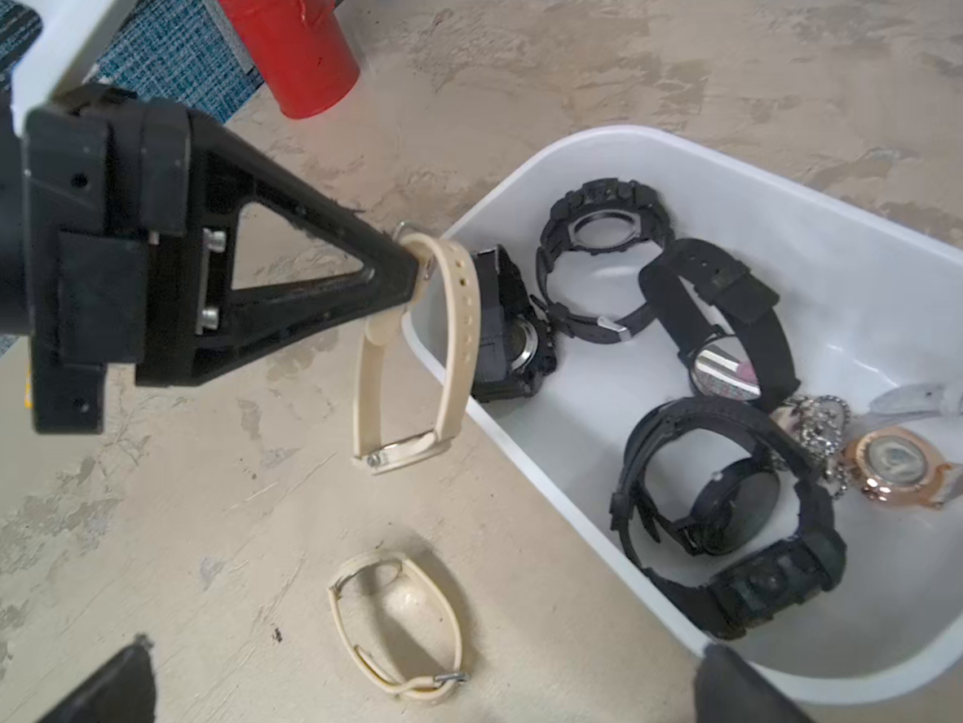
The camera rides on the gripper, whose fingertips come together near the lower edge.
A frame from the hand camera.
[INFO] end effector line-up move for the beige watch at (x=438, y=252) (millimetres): right by 3, up by 36
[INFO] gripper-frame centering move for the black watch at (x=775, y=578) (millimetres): right by 112, down by 48
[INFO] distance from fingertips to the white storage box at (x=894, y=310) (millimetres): 247
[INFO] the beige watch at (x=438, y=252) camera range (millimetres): 196
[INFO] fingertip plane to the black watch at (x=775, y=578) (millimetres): 70
